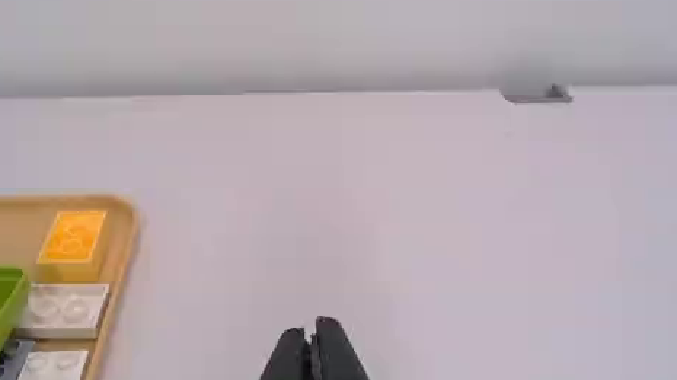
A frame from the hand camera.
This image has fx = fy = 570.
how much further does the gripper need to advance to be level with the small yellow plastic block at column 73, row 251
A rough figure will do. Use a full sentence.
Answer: The approach depth from the fingertips to the small yellow plastic block at column 73, row 251 is about 0.21 m.
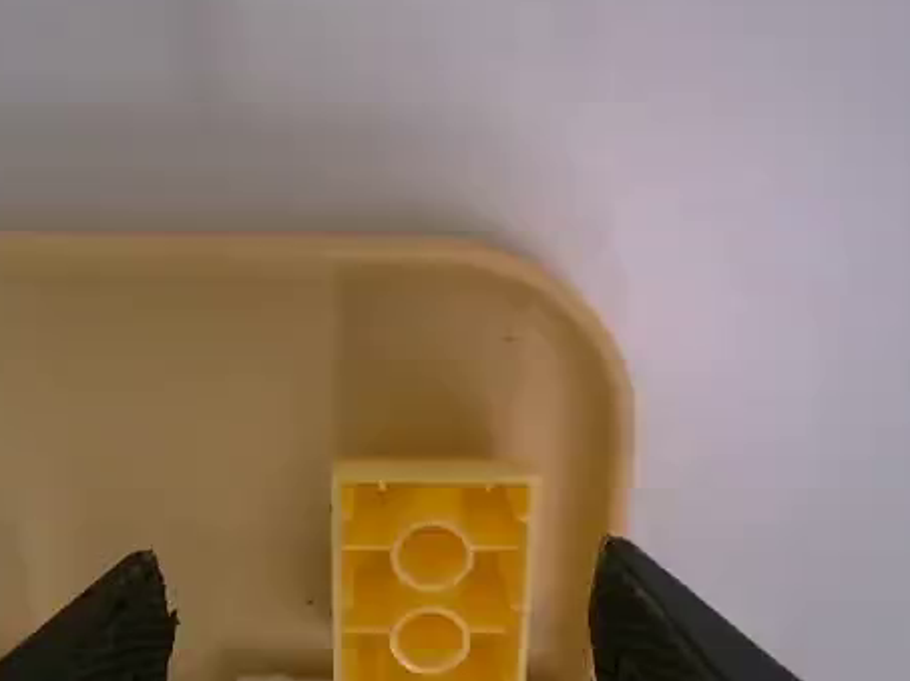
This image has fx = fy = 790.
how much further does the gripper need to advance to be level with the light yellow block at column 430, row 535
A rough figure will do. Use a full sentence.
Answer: The approach depth from the fingertips to the light yellow block at column 430, row 535 is about 0.03 m.
